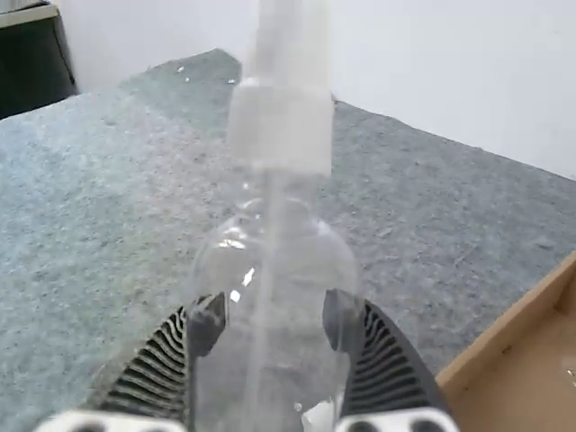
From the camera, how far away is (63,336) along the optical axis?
10.84 inches

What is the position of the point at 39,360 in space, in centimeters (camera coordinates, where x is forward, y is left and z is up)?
(26.3, 16.7, -9.3)

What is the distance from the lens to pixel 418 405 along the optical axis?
8.3 cm

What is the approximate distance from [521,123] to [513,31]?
0.09 m

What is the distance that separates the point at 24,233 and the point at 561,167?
517 millimetres

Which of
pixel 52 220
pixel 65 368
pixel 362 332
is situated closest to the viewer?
pixel 362 332

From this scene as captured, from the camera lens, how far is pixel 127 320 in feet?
0.92

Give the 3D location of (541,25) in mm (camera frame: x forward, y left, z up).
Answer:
(379, -229, 179)

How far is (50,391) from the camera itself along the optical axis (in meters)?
0.25

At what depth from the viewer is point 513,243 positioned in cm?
32.0

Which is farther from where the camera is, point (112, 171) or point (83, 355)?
point (112, 171)

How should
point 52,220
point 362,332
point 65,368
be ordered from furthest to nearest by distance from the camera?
1. point 52,220
2. point 65,368
3. point 362,332

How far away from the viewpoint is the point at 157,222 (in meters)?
0.35

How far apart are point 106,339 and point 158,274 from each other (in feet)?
0.20

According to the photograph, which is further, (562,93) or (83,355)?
(562,93)

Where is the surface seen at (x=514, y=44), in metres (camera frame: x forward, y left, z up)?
(0.401, -0.215, 0.170)

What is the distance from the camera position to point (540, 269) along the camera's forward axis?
30.1cm

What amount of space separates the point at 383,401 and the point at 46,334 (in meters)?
0.27

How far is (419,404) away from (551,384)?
210 mm

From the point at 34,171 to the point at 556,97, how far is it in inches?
20.79

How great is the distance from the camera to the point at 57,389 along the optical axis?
0.812 feet

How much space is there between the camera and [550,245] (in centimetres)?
31.8

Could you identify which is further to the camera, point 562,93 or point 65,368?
point 562,93
